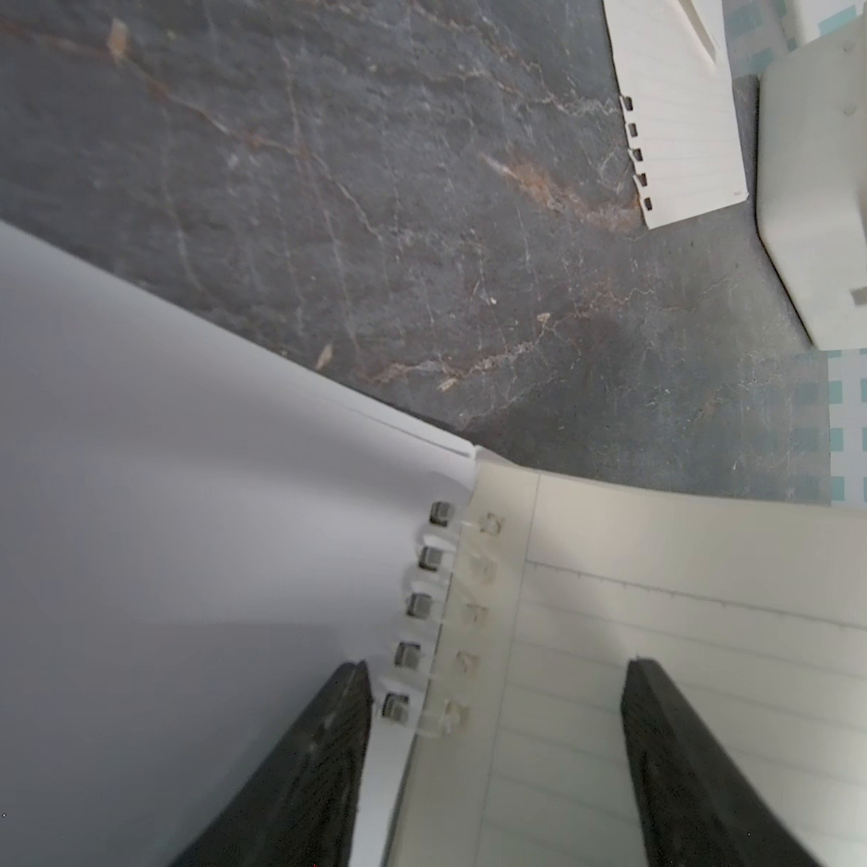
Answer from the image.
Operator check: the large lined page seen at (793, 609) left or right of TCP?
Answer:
For the large lined page seen at (793, 609), it's right.
